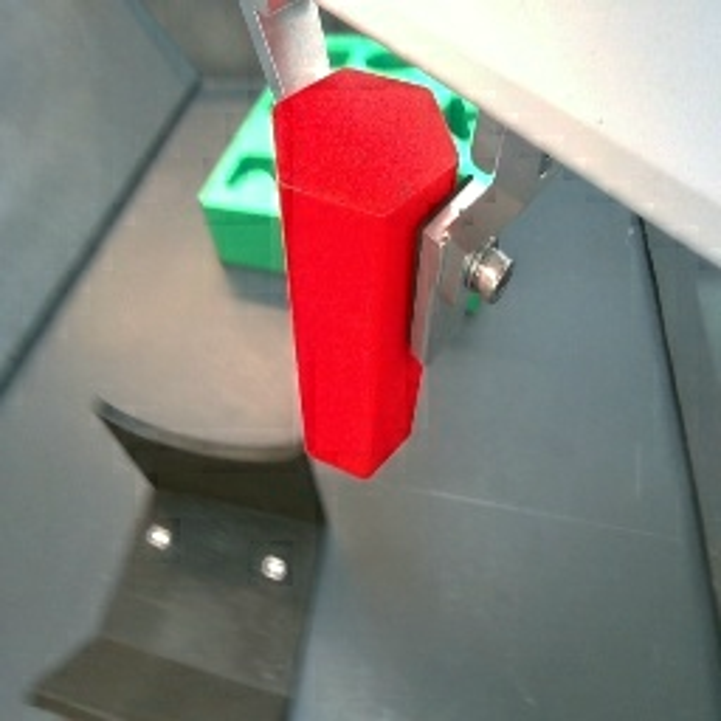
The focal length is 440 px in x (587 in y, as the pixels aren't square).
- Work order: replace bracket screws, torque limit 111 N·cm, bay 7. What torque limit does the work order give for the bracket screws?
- 111 N·cm
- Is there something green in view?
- Yes, a green block.
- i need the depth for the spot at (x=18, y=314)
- 0.37m.
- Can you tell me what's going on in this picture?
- A metal gripper is holding a red six-sided block above a grey surface, with a green block with recesses behind it and a dark curved bracket nearby.
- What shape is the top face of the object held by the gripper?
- Its top face is a hexagon.
